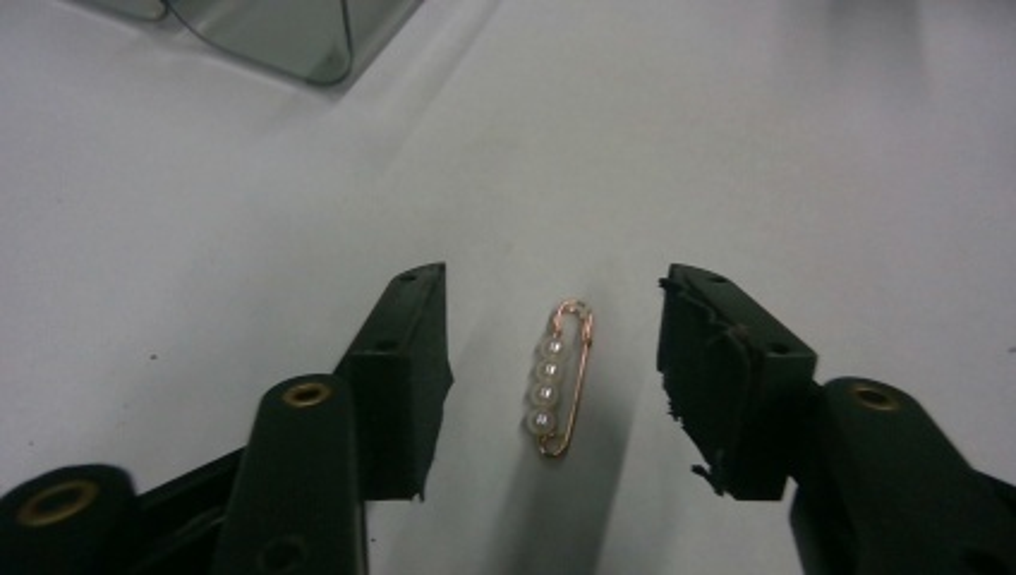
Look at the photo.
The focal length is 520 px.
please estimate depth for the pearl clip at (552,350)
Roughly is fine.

12 centimeters.

